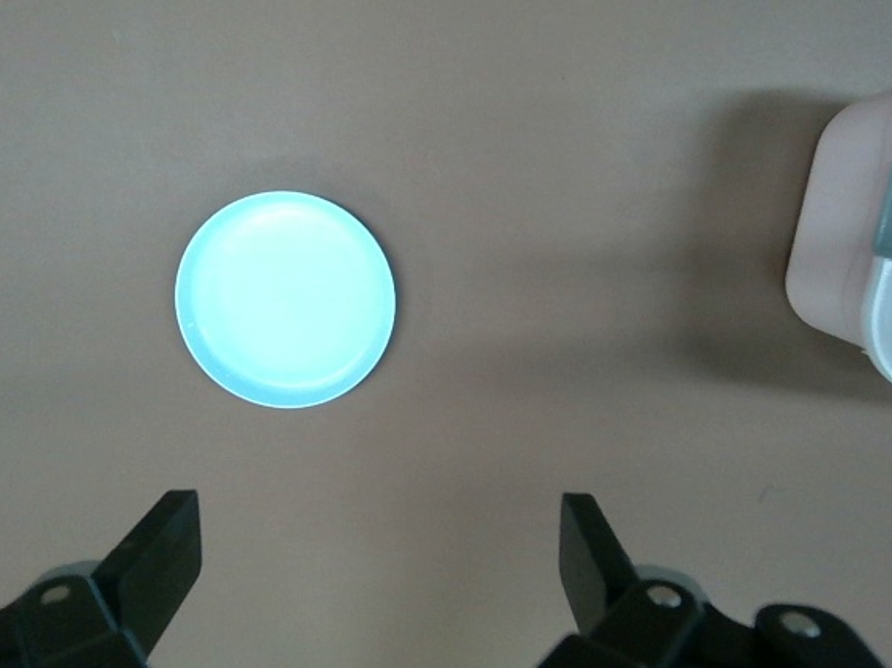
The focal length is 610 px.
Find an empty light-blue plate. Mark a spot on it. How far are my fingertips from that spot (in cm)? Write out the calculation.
Where the fingertips would meet: at (379, 527), depth ≈ 16.4 cm
Empty light-blue plate: at (287, 298), depth ≈ 52.8 cm
Forward = object depth - fingertip depth = 52.8 - 16.4 = 36.4 cm
Right of the fingertips ≈ -10.2 cm
Down from the fingertips ≈ -6.0 cm
Distance = √(forward² + right² + down²) = √(36.4² + (-10.2)² + (-6.0)²) = 38.3 cm
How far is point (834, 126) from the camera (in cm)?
48.4
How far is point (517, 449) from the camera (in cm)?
55.6
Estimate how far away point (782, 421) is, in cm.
55.2
